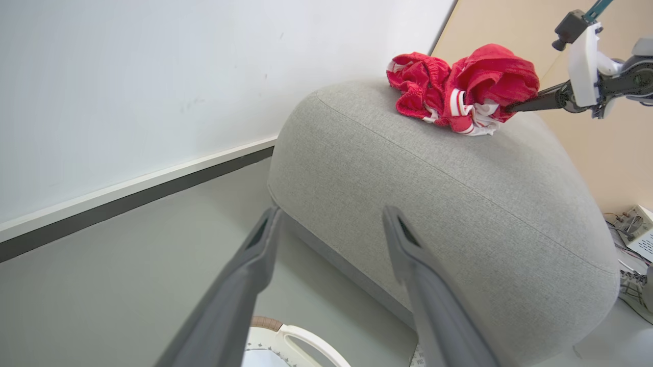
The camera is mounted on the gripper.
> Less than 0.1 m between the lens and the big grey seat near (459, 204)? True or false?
false
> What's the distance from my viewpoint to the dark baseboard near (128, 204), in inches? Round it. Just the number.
19
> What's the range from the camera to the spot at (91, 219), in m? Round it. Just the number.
0.44
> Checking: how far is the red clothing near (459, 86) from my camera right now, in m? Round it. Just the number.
0.36
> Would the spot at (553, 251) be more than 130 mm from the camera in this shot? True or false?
true
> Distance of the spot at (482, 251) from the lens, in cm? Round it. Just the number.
32
